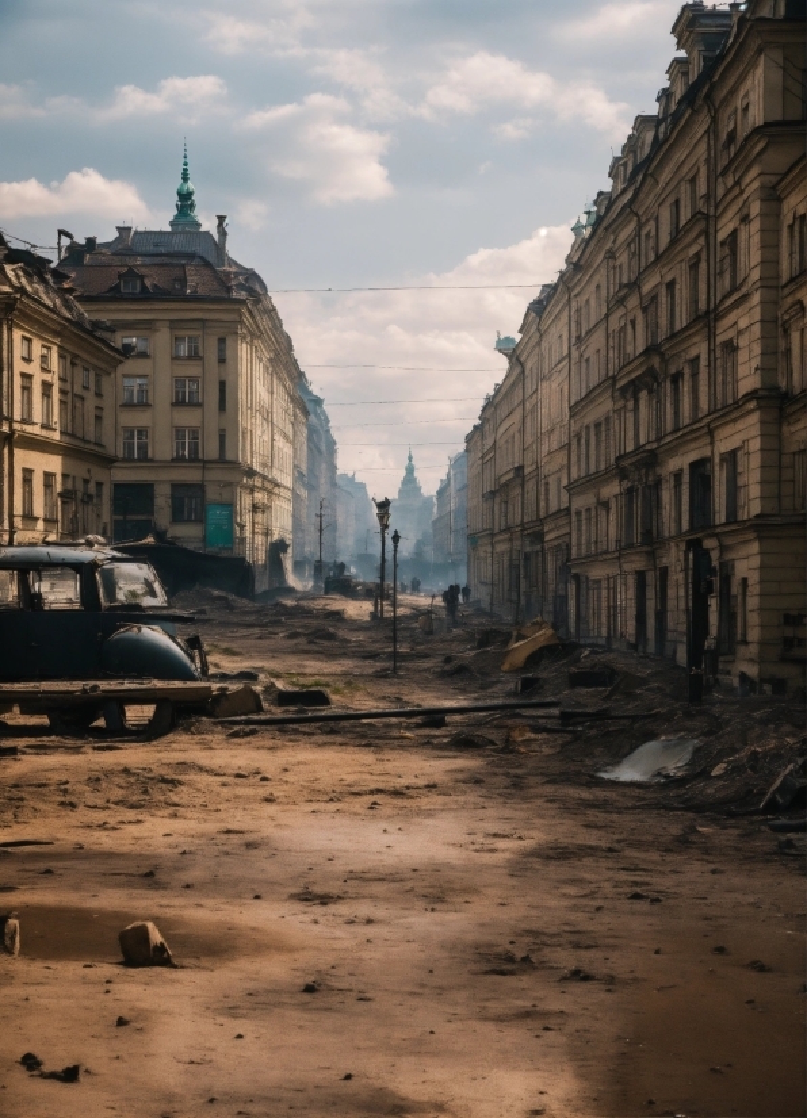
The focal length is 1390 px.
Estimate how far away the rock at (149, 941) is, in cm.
760.9
